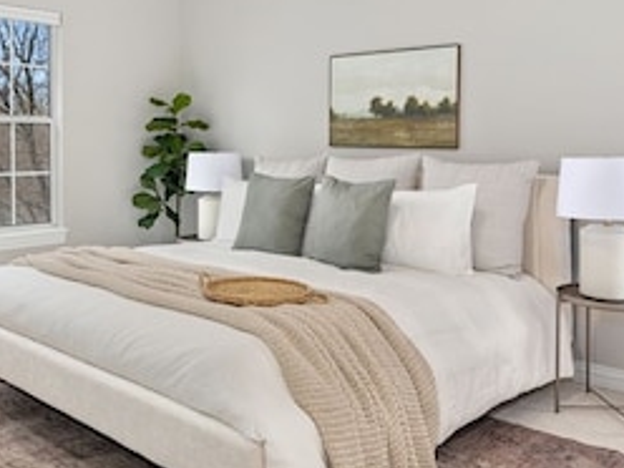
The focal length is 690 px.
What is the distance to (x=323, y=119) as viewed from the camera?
15.6 ft

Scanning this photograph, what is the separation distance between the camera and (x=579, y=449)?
301 cm

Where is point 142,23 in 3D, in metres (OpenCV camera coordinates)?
(-1.39, -1.70, 5.34)

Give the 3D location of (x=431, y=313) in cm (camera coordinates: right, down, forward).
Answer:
(44, 30, 281)

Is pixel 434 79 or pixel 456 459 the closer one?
pixel 456 459

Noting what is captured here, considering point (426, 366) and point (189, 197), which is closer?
point (426, 366)

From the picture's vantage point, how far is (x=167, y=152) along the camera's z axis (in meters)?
5.38

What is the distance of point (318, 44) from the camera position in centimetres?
472

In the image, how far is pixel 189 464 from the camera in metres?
2.14

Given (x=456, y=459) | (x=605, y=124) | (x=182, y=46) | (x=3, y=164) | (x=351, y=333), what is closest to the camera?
(x=351, y=333)

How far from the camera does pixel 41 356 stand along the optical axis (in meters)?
2.70

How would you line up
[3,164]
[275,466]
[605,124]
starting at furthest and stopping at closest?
[3,164], [605,124], [275,466]

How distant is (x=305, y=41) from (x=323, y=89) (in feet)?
1.25

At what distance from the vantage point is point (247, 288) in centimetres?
280

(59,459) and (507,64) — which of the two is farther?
(507,64)

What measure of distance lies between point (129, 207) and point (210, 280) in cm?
284

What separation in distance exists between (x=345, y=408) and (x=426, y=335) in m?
0.64

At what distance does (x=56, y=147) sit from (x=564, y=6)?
349cm

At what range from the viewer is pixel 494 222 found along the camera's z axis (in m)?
3.55

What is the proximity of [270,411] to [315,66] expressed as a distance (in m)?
3.22

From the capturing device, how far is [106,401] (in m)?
2.41

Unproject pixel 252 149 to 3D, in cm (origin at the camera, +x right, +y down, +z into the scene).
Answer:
(-48, -65, 522)

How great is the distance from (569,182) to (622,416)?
43.5 inches
